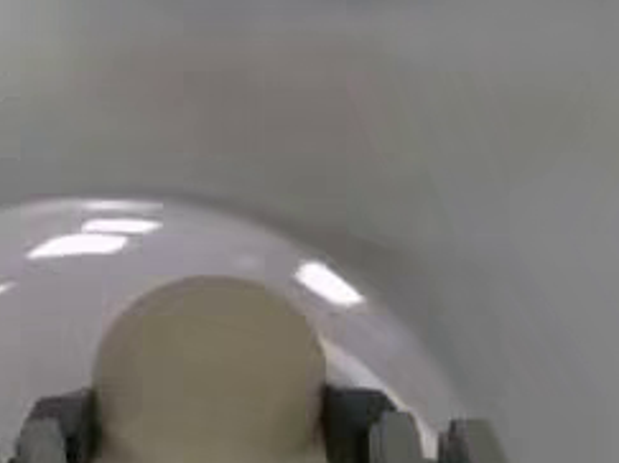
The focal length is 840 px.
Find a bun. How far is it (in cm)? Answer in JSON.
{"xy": [207, 382], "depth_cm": 22.5}
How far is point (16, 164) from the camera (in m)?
0.344
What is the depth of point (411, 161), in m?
0.363
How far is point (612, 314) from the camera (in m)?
0.366
